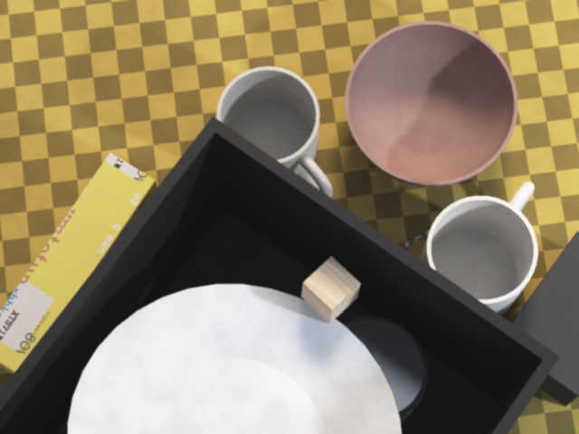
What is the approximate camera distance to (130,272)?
3.829 feet

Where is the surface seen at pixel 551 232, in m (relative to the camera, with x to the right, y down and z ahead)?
(0.223, 0.014, 1.339)

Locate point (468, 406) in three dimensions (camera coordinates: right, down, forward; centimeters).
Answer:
(14.8, 15.7, 129.7)

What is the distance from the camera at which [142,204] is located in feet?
4.311

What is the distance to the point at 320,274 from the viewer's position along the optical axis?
3.737 ft

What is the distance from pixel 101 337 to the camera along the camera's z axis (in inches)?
47.93

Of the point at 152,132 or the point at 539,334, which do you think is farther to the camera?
the point at 152,132

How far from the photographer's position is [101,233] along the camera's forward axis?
129.6cm

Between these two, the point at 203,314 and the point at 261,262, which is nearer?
the point at 203,314

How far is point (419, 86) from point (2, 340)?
418 millimetres

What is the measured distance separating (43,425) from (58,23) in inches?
14.56

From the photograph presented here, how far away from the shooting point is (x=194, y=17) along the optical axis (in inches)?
54.61

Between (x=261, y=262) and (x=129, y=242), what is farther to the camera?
(x=261, y=262)

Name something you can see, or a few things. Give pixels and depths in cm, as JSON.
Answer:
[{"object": "box", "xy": [557, 322], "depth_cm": 125.8}]

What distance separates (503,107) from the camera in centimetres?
133.0

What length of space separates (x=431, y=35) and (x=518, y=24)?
9.6cm

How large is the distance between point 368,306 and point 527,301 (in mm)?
132

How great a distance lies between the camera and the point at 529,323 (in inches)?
49.53
